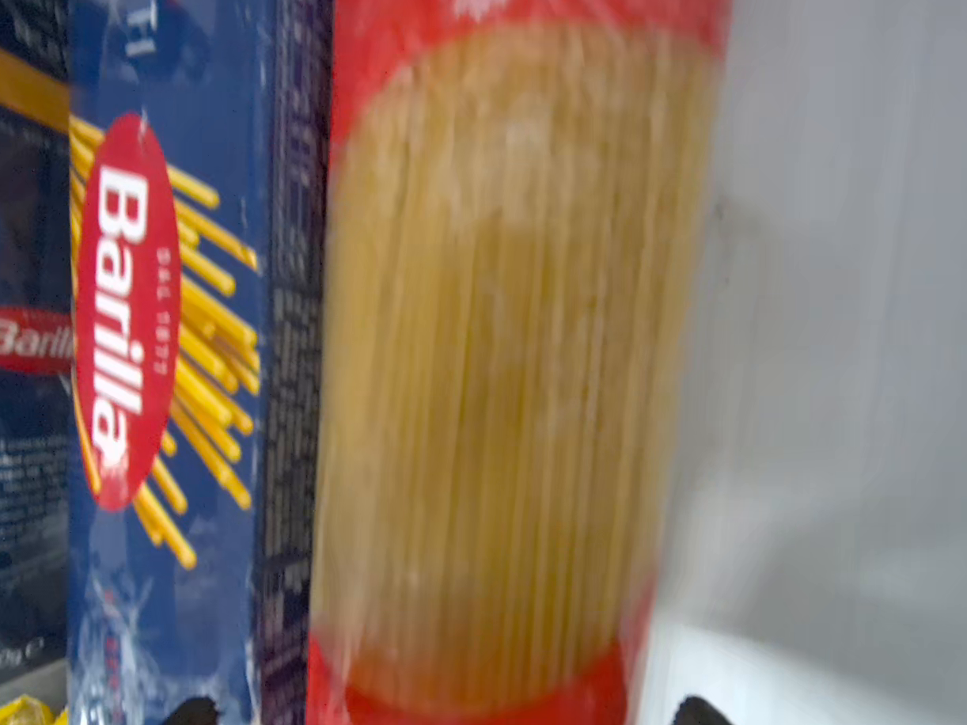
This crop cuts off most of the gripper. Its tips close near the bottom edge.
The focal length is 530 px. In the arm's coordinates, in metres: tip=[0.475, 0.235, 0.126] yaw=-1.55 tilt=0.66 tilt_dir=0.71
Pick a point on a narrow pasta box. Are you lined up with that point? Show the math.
Narrow pasta box: pixel (203, 20)
Where the gripper would land if it went straight down: (441, 722)
Error right in the picture ≈ -0.054 m
Error up in the picture ≈ 0.131 m
Picture right, in the arm's axes = (cos(yaw), sin(yaw)) = (cos(-1.55), sin(-1.55)) = (0.021, -1.000)
Picture up, in the arm's axes = (-sin(yaw), cos(yaw)) = (1.000, 0.021)
Move = error right · picture right + error up · picture up = -0.054 · (0.021, -1.000) + 0.131 · (1.000, 0.021) = (0.130, 0.057) m
Goal = tip + move = (0.475, 0.235) + (0.130, 0.057) = (0.605, 0.292) m
Length of the move = √(0.130² + 0.057²) = 0.142 m
Lined up (within 0.02 m)? 0.142 ≥ 0.02, so no
